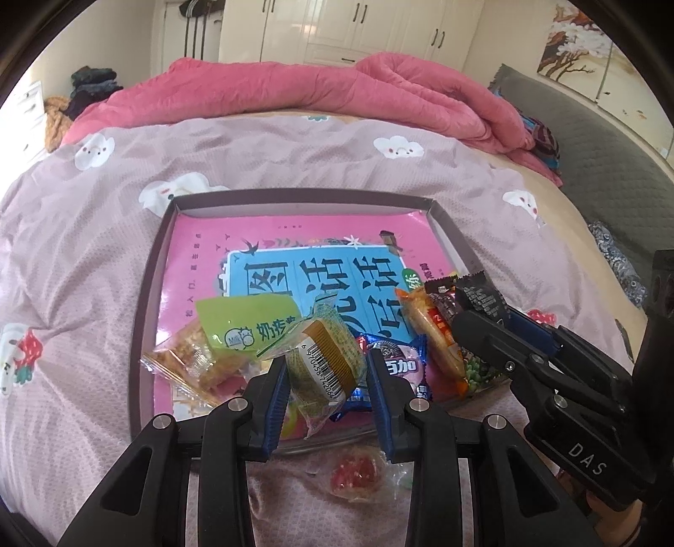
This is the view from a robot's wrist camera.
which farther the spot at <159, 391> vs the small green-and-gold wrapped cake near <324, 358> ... The spot at <159, 391>.
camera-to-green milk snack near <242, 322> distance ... 14 cm.
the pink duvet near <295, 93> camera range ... 50 cm.
